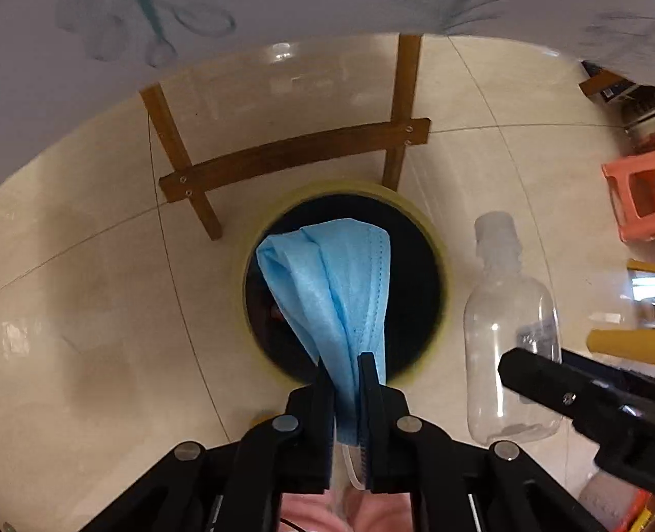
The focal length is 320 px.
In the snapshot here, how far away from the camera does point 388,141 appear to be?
44.4cm

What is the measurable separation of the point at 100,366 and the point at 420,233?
0.652m

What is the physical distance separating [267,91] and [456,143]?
1.382 ft

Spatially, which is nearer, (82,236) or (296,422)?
(296,422)

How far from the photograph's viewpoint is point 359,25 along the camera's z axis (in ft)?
0.261

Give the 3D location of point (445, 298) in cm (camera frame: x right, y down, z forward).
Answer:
(12.6, 3.4, 32.2)

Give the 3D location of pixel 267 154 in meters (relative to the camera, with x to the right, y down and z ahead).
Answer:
(-0.083, -0.153, 0.410)

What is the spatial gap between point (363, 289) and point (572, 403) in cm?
8.8

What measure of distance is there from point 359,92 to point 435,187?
0.263 m

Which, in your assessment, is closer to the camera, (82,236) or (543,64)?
(82,236)

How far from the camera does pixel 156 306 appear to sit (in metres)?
0.535

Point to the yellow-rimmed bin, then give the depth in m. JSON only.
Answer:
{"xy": [434, 246], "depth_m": 0.329}

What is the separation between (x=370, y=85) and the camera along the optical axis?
24.10 inches

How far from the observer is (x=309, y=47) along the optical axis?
2.008 feet

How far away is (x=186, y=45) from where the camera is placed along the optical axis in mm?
67

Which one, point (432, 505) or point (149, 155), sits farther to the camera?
point (149, 155)

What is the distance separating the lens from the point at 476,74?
0.641m

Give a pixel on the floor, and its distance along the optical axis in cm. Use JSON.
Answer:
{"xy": [85, 295], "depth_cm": 52.3}

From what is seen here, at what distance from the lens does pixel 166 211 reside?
553 millimetres
